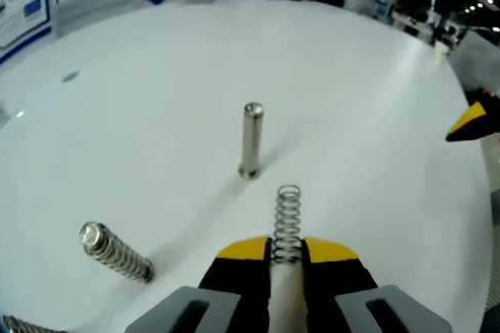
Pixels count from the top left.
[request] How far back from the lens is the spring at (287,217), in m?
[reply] Close to 0.136 metres.
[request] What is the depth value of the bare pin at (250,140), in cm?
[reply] Estimated at 13.2 centimetres.
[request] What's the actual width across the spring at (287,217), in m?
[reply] 0.017 metres or so.
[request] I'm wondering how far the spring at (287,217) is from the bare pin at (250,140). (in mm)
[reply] ~56 millimetres
